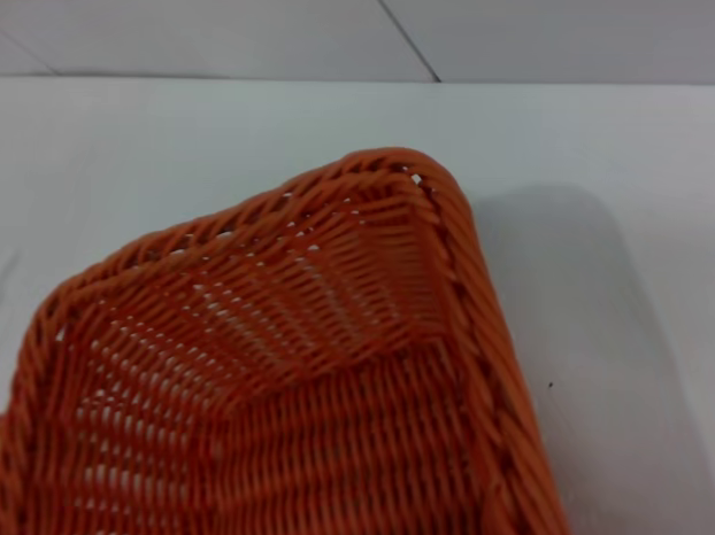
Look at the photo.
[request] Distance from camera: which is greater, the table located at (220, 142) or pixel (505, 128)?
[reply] The farther one is the table located at (220, 142).
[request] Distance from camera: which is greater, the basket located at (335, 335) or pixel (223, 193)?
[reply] The farther one is pixel (223, 193).
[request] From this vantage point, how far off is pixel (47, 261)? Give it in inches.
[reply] Maybe 18.9 in.
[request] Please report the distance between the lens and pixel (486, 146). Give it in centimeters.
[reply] It's 34.0 cm away.
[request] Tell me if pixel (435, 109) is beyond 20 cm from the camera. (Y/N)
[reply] Y
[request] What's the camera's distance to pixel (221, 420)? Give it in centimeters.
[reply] Pixel (221, 420) sits about 34.3 cm away.
